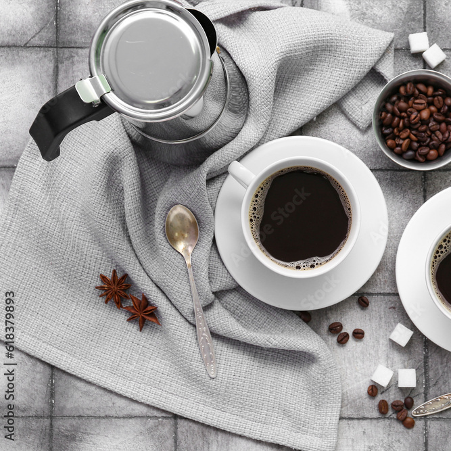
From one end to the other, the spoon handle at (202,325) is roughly 11 cm.
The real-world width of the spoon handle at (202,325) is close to 1 cm.
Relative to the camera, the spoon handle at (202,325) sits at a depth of 65 cm.
